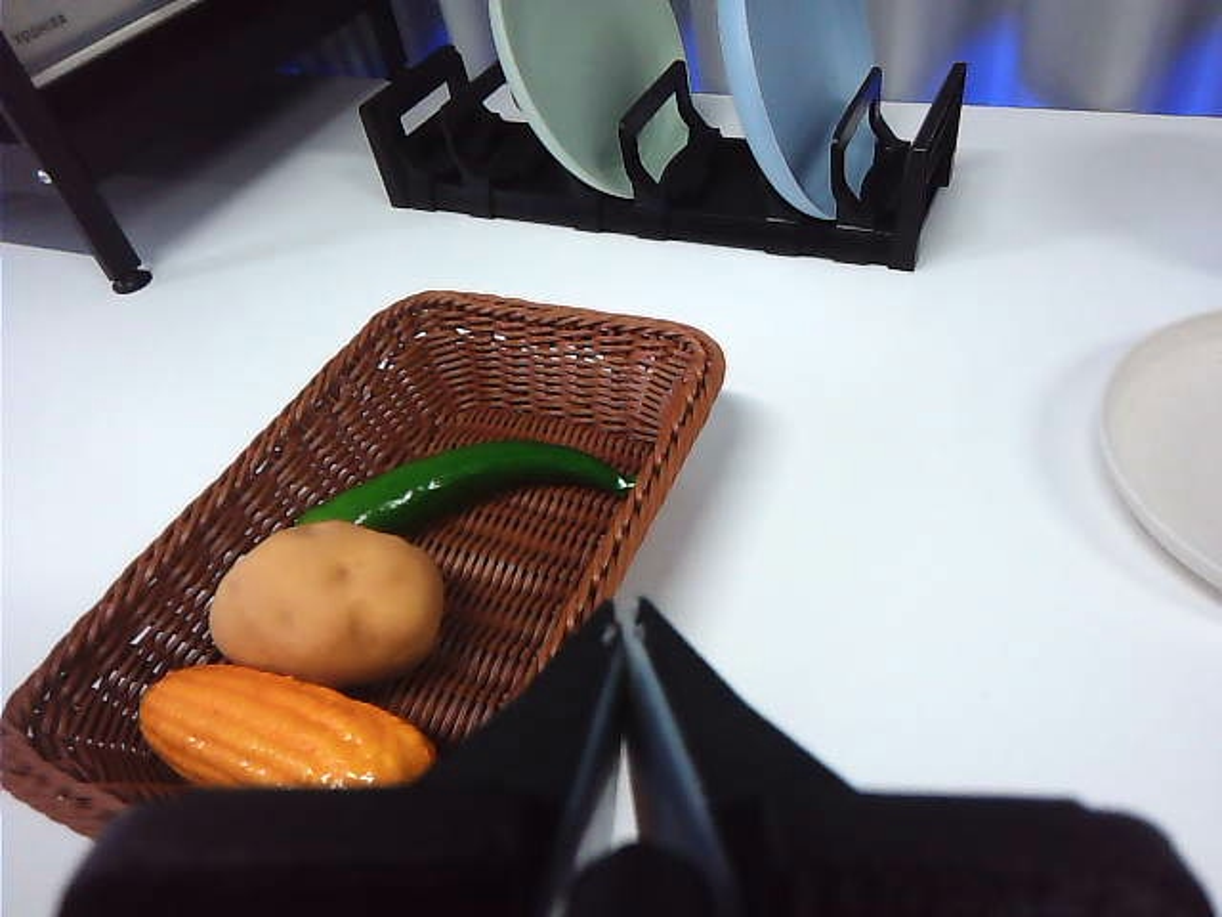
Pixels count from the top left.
Prompt: To set a cup down as far from the corn as possible, which side of the image should it go on, left or right?
Response: right

Prompt: If one arm comes in from the left edge of the photo and another from the right, which arm is farther from the potato, left or right?
Response: right

